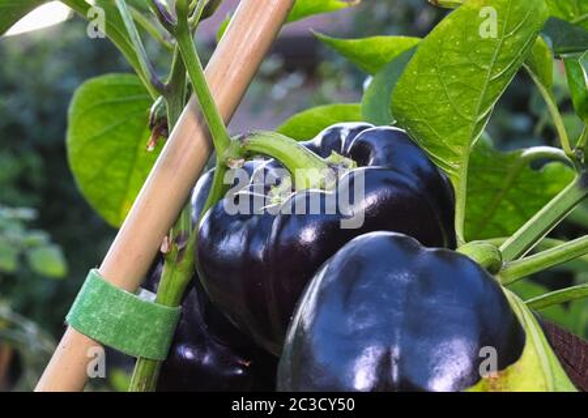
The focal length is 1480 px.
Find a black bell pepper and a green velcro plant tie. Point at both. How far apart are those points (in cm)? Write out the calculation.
Black bell pepper: pixel (302, 243), depth: about 44.4 cm
Green velcro plant tie: pixel (123, 319), depth: about 47.1 cm
Difference in the image plane: about 6.2 cm
Depth difference = 47.1 - 44.4 = 2.7 cm
Straight-line distance = sqrt(difference in the image plane^2 + depth difference^2) = sqrt(6.2^2 + 2.7^2) = 6.8 cm
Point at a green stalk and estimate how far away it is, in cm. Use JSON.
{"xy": [166, 298], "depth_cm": 48.5}
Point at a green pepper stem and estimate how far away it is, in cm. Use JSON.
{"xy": [200, 81], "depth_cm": 47.4}
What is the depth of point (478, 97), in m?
0.47
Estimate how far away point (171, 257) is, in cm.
48.5
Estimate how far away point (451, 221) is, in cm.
47.2
